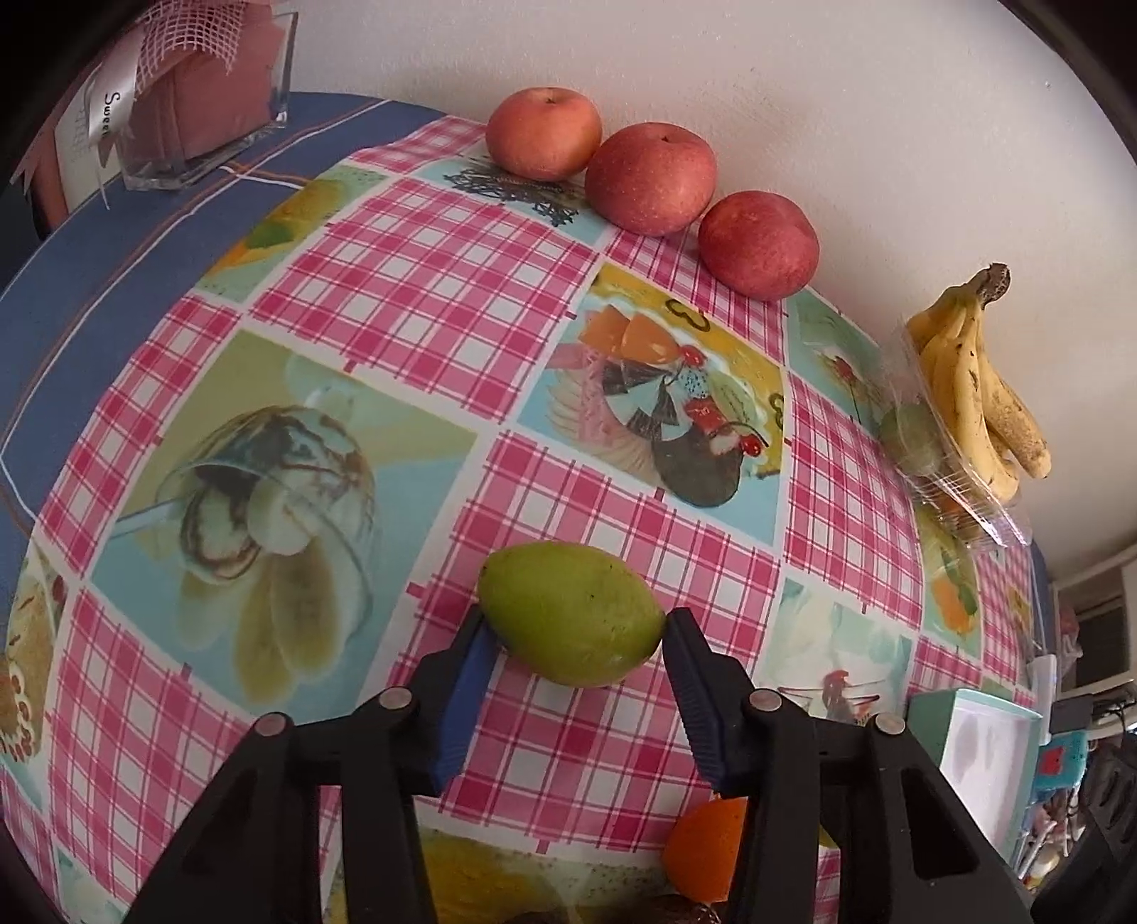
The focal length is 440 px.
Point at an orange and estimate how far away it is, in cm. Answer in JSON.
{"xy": [701, 851], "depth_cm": 9.5}
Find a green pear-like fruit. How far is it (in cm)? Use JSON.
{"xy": [570, 610], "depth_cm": 9.8}
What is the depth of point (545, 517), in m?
0.140
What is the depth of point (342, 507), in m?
0.121
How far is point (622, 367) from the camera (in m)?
0.171
